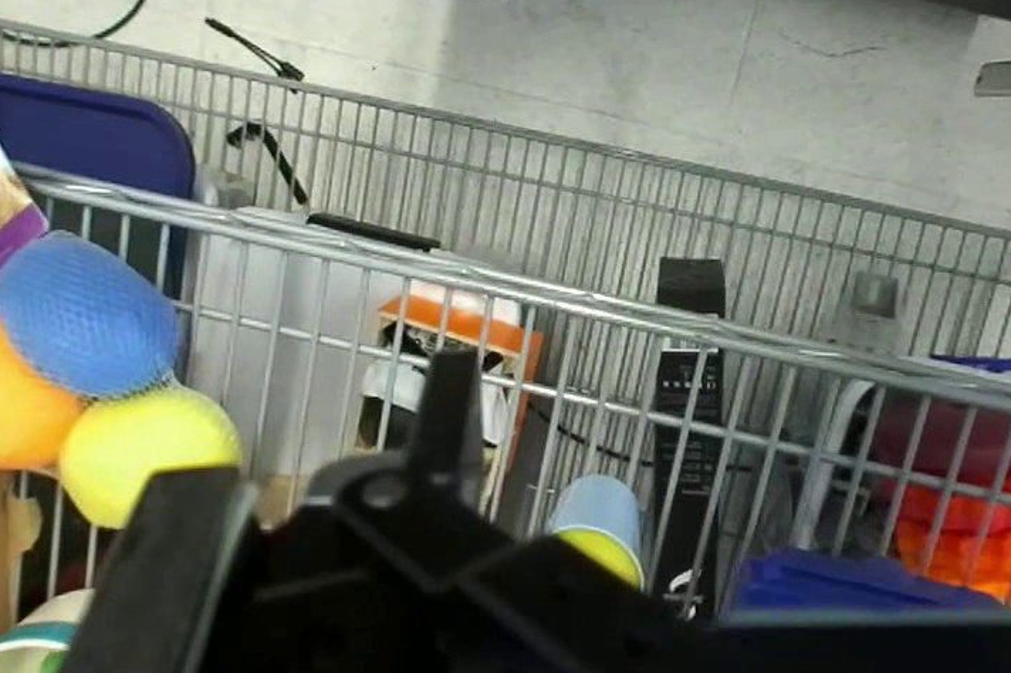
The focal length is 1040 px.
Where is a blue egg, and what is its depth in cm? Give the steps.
Location: (87, 315)
Opposite edges: (9, 260), (160, 381)
Apparent span = √((160 − 9)² + (381 − 260)²) = 193 px
Actual span ≈ 8.4 cm
Depth = focal length × actual span / apparent span = 1040 × 8.4 / 193 = 45.3 cm
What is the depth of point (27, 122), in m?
0.910
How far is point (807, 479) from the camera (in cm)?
94.0
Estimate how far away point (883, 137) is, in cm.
114.6
